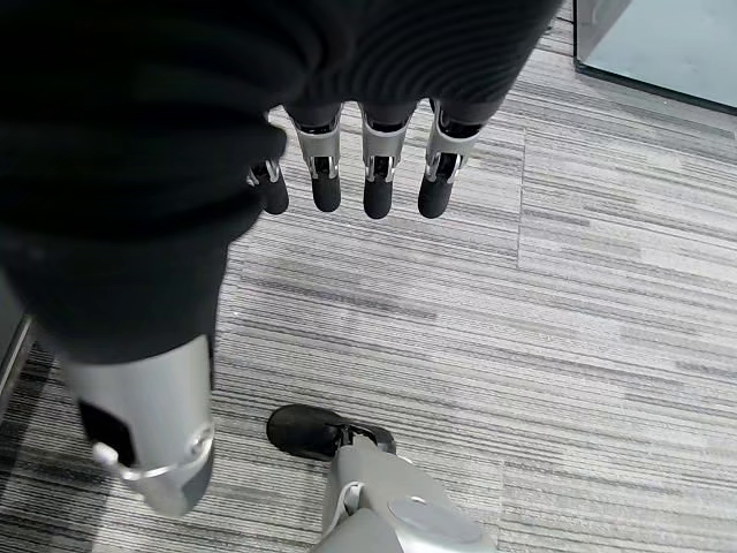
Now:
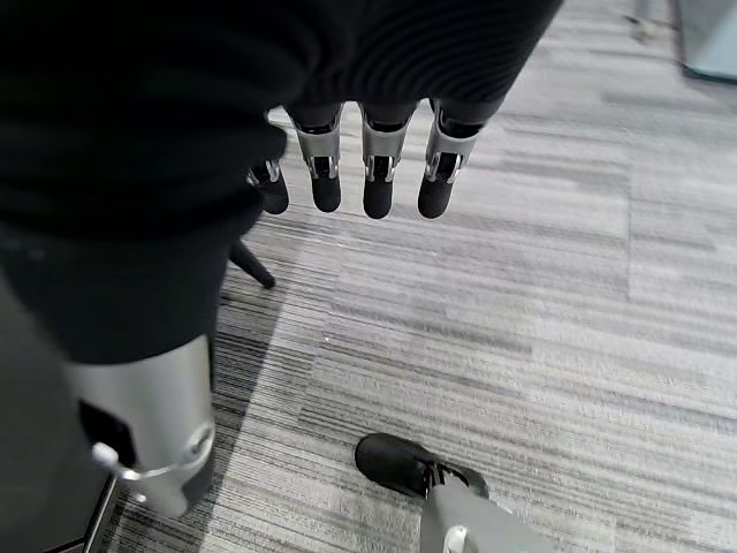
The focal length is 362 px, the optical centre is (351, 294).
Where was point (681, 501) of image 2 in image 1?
[556, 442]
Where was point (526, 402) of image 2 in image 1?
[430, 363]
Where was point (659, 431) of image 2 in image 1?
[539, 382]
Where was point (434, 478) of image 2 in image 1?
[343, 440]
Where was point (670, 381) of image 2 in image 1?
[549, 339]
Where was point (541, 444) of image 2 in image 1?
[442, 399]
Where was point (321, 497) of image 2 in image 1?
[231, 473]
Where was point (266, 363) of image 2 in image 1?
hidden
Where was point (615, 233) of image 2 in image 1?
[509, 208]
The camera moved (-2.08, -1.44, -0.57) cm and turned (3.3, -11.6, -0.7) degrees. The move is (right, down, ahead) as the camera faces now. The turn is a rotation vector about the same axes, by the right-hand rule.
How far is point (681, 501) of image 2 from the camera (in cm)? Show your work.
Match in image 1: (556, 442)
Lens distortion: small
Without the rotation = (556, 442) rotated by (-3.3, 11.6, 0.7) degrees = (673, 496)
Parallax in x = 673 - 681 = -8 px, too small to triangulate
Estimated depth ≈ 46.2 cm
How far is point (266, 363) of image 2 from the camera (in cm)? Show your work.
Match in image 1: hidden, so can't triangulate
Estimated depth ≈ 60.4 cm
